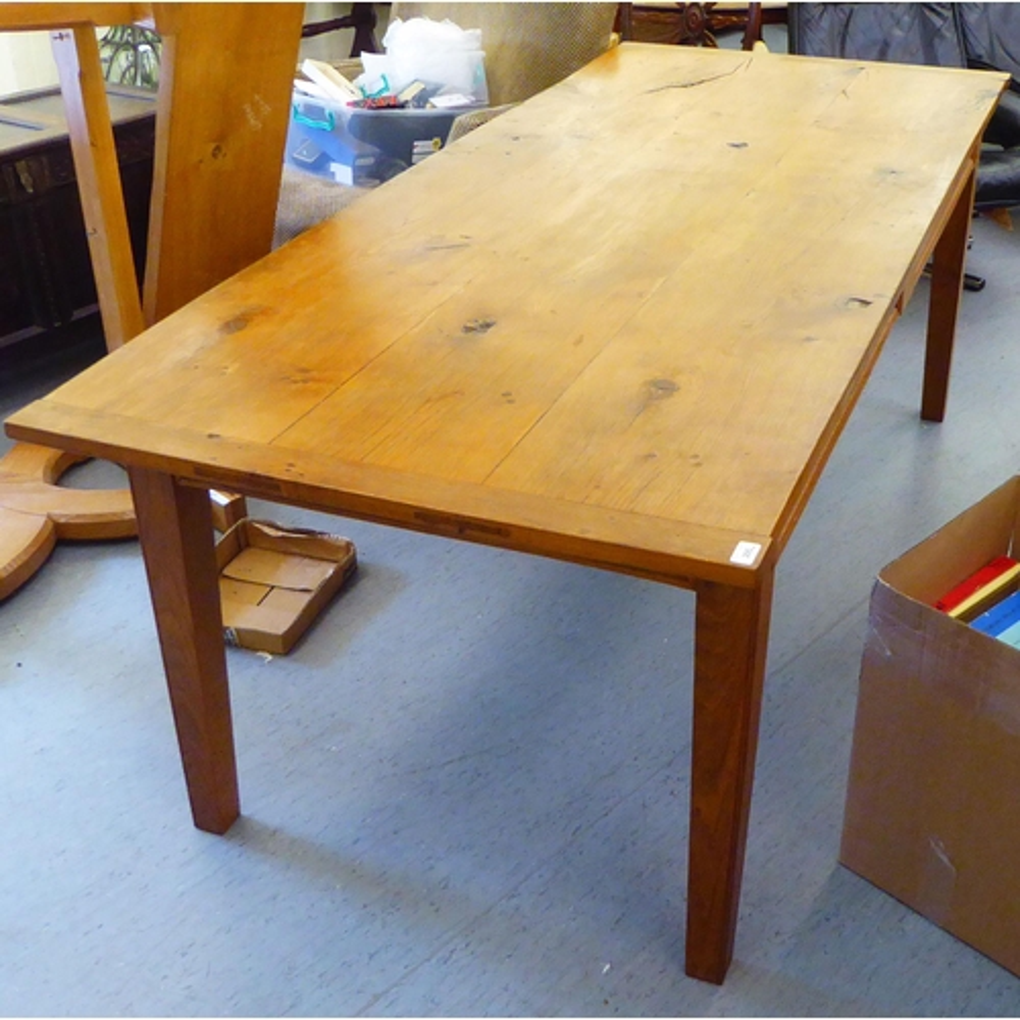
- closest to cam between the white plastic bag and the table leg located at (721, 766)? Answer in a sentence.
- The nearer one is the table leg.
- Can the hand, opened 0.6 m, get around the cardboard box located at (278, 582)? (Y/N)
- Y
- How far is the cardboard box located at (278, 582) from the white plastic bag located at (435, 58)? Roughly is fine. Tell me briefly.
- Approximately 1.6 m.
